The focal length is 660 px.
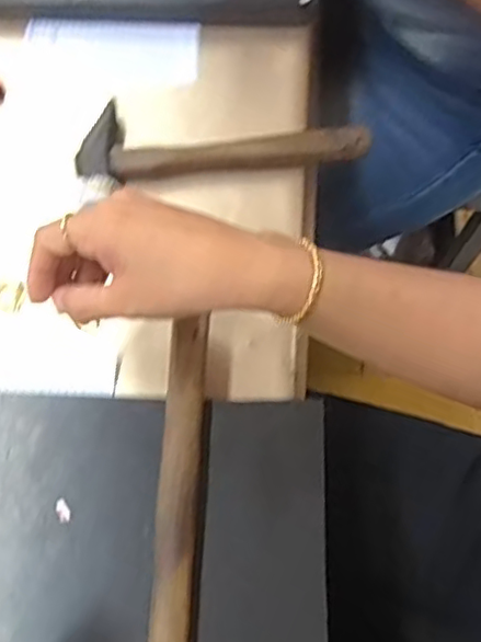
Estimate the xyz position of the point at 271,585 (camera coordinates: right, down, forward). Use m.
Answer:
(0.018, 0.164, 0.393)

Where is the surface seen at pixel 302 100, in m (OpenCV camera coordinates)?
(0.045, -0.167, 0.536)

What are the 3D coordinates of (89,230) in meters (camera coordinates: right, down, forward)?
(-0.079, -0.045, 0.337)

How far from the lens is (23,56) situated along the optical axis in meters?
0.55

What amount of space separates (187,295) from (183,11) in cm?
31.9

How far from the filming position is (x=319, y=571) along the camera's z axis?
0.40m

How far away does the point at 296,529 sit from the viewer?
407mm

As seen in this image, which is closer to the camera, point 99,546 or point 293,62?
point 99,546

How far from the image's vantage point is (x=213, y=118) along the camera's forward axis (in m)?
0.54

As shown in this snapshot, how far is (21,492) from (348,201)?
43.1 cm

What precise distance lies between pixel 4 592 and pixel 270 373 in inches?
8.62

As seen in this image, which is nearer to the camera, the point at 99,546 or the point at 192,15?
the point at 99,546

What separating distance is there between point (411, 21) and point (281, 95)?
17.1 centimetres

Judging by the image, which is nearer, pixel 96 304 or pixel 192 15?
pixel 96 304

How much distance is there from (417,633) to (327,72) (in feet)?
1.73

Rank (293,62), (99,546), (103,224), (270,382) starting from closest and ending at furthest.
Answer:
(103,224)
(99,546)
(270,382)
(293,62)

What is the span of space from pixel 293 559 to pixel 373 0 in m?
0.50

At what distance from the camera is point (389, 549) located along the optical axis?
51.7 centimetres

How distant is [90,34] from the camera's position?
1.860 ft

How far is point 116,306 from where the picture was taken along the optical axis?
0.35m

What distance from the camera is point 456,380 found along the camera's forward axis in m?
0.39

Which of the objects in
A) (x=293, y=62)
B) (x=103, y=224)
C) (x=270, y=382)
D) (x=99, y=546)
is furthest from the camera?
(x=293, y=62)

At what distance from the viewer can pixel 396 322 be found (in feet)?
1.20
